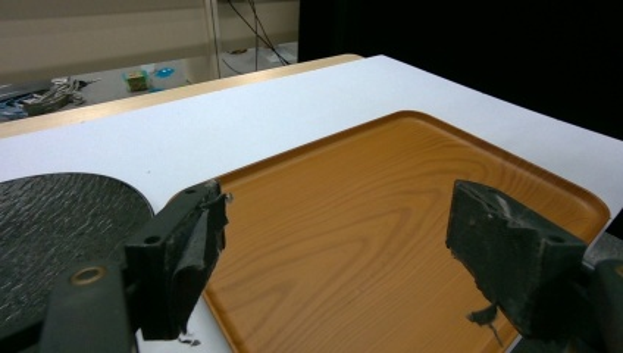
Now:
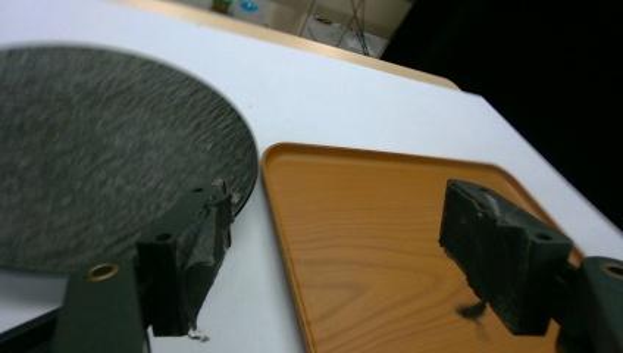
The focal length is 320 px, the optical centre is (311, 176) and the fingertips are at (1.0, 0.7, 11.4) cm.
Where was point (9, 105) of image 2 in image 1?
out of view
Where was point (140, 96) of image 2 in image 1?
[30, 214]
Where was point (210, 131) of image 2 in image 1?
[107, 214]
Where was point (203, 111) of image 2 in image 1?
[96, 199]
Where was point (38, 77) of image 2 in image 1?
out of view
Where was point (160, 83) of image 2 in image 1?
[47, 193]
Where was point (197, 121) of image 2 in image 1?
[92, 211]
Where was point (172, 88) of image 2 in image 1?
[60, 193]
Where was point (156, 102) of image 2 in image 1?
[48, 212]
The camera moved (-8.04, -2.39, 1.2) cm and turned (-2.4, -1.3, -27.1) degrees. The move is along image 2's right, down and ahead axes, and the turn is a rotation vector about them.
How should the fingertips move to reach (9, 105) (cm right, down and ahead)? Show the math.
Match in image 1: out of view, so can't triangulate
Depth ≈ 21.4 cm
Right of the camera ≈ -20.4 cm
Down from the camera ≈ -4.8 cm
From the fingertips = (right, down, depth) - fingertips = (-20.4, -4.8, 21.4) - (1.0, 0.7, 11.4) = (-21.4, -5.5, 10.0) cm
Between the fingers? no
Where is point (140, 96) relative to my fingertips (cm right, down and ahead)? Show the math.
Match in image 1: (30, 214)
Lens distortion: small
With the camera's turn undone = (30, 214) rotated by (2.4, 1.3, 27.1) degrees = (58, 72)
Parallax in x = 58 - 140 = -82 px
Pixels from centre = 58 - 311 = -253 px
Depth = (focal length × move right - pixels from centre × move ahead) / parallax = (320 × (-8.04) - (-253) × 1.2) / (-82) = (-2572.8 - (-303.6)) / (-82) = -2269.2 / (-82) = 27.7 cm
Right of the camera ≈ -15.0 cm
Down from the camera ≈ -7.0 cm
From the fingertips = (right, down, depth) - fingertips = (-15.0, -7.0, 27.7) - (1.0, 0.7, 11.4) = (-16.0, -7.7, 16.3) cm
Between the fingers? no
